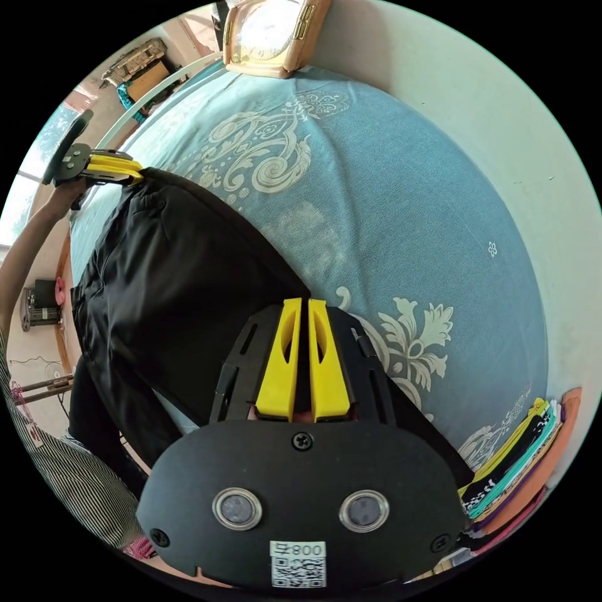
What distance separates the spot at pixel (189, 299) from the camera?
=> approximately 19.3 cm
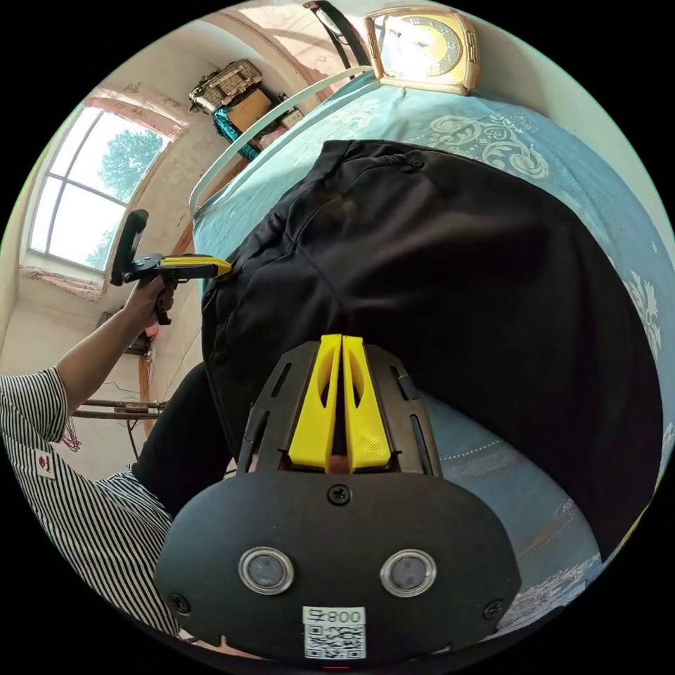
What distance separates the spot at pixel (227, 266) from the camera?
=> approximately 31.5 cm
